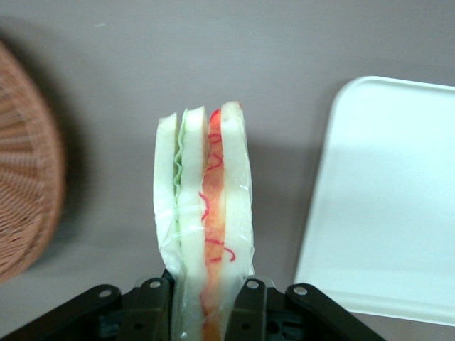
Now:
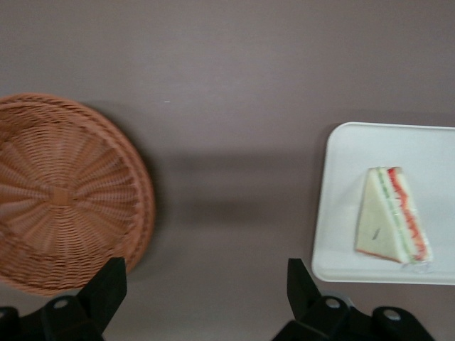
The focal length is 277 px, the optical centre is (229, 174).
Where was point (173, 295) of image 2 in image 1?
hidden
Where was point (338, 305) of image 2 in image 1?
on the gripper
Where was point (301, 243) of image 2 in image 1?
[281, 249]
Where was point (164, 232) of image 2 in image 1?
[93, 216]
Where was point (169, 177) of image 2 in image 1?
[101, 138]
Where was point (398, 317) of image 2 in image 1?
on the gripper
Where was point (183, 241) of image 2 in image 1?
[119, 231]
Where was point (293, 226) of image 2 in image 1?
[272, 226]
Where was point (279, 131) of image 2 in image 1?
[262, 83]
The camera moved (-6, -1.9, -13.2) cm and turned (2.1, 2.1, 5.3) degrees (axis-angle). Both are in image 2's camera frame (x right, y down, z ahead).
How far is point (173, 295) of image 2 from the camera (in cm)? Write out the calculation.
Same point in image 1: hidden, so can't triangulate
Depth by eye ≈ 47.2 cm
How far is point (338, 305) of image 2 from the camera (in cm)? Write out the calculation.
Same point in image 1: it moves with the camera, so can't triangulate
Depth by eye ≈ 10.1 cm
